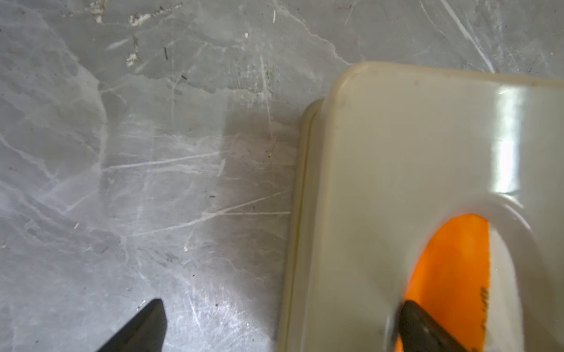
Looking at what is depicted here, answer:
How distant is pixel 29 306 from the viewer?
0.143 metres

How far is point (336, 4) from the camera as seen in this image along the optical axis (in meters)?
0.186

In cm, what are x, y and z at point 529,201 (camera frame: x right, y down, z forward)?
(10.0, 0.9, 11.0)

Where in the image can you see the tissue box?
(432,147)

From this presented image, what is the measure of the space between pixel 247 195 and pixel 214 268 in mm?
50

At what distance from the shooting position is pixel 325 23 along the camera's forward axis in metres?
0.184

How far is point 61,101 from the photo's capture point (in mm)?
136

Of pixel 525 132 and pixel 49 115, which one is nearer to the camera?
pixel 525 132

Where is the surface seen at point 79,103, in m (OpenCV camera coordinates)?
(-0.109, -0.036, 0.139)

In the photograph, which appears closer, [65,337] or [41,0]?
[41,0]

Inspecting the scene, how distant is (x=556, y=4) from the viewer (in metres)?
0.274

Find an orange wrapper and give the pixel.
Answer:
[452, 264]

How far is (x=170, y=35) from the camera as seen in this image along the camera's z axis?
15.0 cm

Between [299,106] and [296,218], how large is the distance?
0.075 m

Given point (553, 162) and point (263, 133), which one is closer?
point (553, 162)

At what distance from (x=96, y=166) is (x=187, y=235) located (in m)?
0.063

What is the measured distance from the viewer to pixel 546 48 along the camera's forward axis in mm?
276

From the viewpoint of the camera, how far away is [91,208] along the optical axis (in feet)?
0.484

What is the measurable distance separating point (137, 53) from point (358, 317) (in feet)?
0.535
